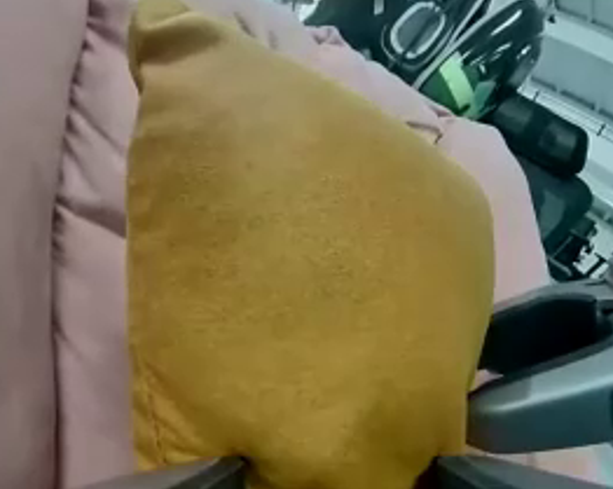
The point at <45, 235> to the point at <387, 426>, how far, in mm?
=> around 180 millimeters
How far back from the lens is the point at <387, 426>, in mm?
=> around 84 millimeters
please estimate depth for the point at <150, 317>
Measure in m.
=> around 0.088 meters
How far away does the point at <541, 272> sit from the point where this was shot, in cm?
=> around 34.9 centimeters
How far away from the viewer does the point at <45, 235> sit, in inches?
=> around 6.4 inches
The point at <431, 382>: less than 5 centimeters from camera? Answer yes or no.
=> no
